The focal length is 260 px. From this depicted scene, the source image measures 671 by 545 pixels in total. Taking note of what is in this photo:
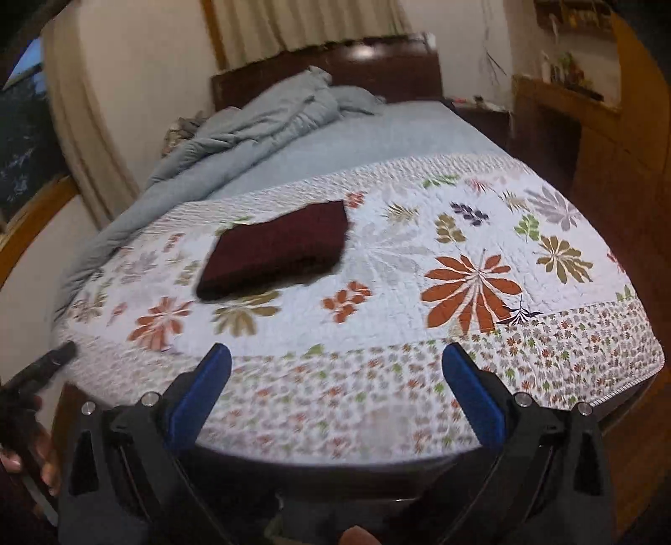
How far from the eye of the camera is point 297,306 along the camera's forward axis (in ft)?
1.354

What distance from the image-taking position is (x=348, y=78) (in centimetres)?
145.6

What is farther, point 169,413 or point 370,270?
point 370,270

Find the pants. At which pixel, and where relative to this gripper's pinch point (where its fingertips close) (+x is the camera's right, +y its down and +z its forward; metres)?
(277, 251), offset (-0.109, -0.079, 0.326)

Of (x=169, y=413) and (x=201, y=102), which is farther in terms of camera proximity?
(x=201, y=102)

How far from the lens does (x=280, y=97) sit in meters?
1.143

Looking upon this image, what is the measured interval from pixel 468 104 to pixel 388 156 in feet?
4.227

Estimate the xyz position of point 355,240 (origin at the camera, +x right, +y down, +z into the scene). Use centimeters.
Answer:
(3.4, -6.8, 49.8)

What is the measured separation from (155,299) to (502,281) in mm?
711

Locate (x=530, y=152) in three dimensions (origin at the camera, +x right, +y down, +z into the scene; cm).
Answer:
(157.6, -100.1, 147.1)

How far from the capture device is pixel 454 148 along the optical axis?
2.544 ft

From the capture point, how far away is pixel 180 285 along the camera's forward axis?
52.7 cm

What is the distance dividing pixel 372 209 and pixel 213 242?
1.410ft

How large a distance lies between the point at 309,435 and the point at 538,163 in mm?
2262

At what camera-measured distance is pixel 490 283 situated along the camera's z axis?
35.0cm

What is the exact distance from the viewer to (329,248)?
1.445ft

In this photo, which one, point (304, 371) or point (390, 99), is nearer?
point (304, 371)

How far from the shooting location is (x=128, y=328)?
1.426 feet
